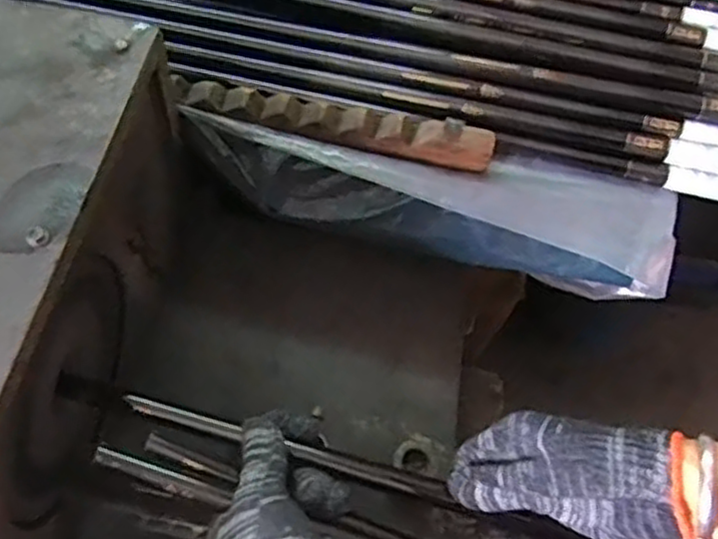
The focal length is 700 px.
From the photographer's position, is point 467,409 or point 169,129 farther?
point 467,409

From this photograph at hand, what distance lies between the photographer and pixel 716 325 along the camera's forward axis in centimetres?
149.7

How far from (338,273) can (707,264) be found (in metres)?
0.730

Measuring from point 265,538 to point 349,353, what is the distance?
9.73 inches

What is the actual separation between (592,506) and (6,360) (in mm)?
312

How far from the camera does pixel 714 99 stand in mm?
544

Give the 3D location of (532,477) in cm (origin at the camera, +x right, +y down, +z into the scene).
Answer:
(9.6, 11.5, 40.3)

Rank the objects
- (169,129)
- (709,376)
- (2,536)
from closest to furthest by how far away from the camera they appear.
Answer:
1. (2,536)
2. (169,129)
3. (709,376)

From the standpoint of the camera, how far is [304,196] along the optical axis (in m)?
0.547

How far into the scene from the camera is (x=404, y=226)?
557 mm

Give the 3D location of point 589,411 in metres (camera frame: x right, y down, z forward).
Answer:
(0.436, 0.269, 1.381)

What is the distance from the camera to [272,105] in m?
0.520

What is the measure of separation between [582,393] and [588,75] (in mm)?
963

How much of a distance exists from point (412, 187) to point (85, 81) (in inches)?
9.43

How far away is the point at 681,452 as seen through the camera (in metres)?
0.383

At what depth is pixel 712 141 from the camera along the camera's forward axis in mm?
547

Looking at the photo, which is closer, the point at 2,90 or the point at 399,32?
the point at 2,90

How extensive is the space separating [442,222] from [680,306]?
113.4 cm

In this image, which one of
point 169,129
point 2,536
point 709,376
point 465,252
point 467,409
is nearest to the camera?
point 2,536

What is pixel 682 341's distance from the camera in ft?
4.822

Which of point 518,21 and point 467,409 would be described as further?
point 467,409

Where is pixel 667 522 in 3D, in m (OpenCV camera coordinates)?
(0.162, 0.133, 0.388)

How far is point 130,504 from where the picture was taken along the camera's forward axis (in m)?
0.450
